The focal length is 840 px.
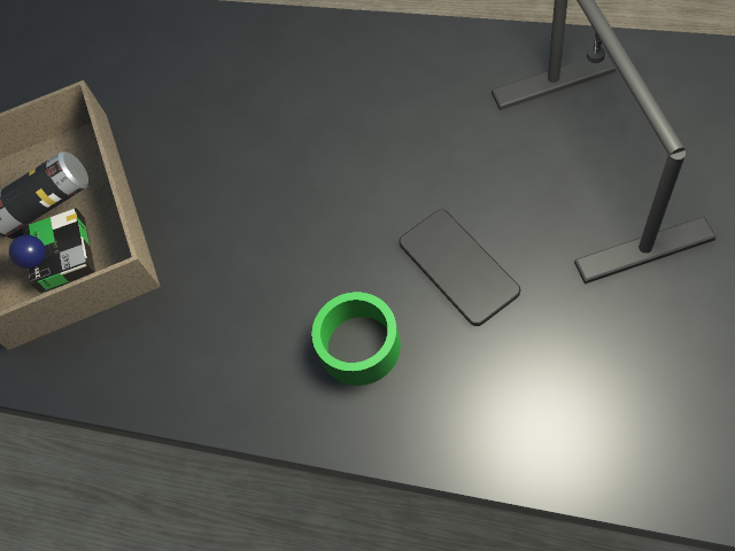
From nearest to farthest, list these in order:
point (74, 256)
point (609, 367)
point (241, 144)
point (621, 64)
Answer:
point (621, 64) < point (609, 367) < point (74, 256) < point (241, 144)

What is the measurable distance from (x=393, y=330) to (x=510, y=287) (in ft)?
0.501

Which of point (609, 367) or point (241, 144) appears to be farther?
point (241, 144)

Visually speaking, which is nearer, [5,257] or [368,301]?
[368,301]

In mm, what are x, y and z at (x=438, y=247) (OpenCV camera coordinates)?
(85, -34, 1006)

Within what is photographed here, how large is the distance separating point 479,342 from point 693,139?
0.378m

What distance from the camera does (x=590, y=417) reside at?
898 mm

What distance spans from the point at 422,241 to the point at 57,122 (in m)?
0.540

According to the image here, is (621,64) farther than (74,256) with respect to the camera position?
No

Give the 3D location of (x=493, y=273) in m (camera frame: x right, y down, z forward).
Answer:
(0.148, -0.002, 0.980)

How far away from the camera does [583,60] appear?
109.7cm

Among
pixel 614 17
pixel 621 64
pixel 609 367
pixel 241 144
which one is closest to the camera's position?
pixel 621 64

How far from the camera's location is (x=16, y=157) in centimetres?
116.4

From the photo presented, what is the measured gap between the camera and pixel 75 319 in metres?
1.031

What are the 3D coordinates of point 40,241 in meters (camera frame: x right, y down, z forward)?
(-0.403, -0.042, 1.029)

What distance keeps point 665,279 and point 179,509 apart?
1.126m

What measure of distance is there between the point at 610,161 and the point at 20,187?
73.1 cm

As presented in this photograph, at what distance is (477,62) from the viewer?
1134mm

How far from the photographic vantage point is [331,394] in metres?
0.949

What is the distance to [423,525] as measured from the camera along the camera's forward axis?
1.608 metres

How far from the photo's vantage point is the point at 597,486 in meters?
0.865

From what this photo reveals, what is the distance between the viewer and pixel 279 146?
1116 mm

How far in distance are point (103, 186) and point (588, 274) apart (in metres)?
0.640
